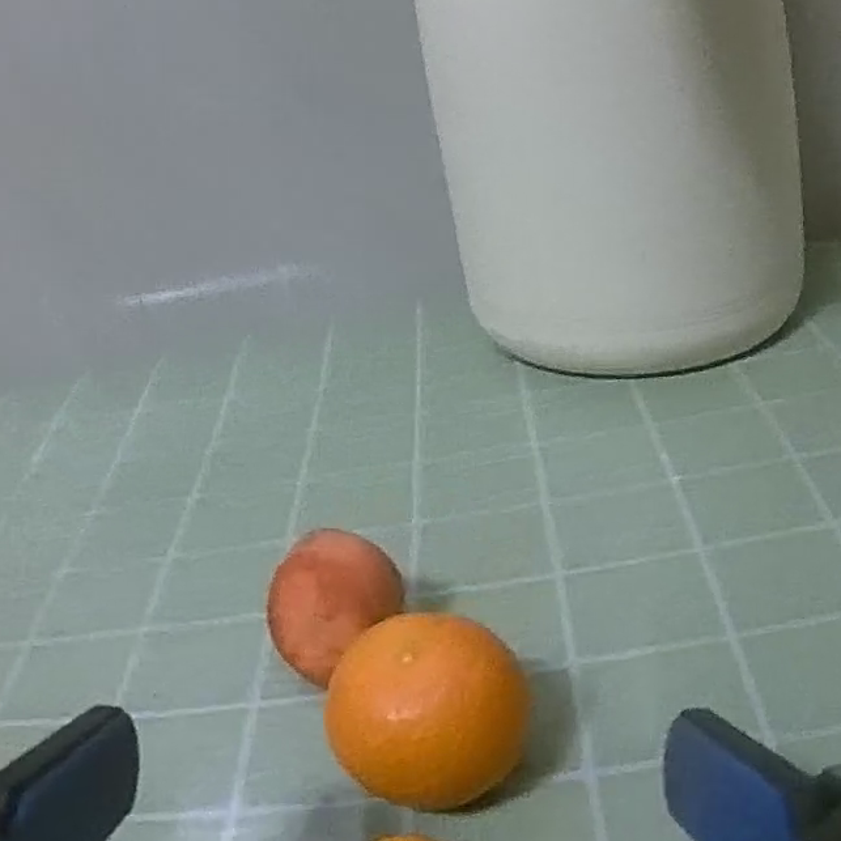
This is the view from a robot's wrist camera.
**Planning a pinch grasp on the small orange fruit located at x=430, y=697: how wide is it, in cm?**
3.6

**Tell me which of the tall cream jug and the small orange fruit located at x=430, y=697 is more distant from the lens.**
tall cream jug

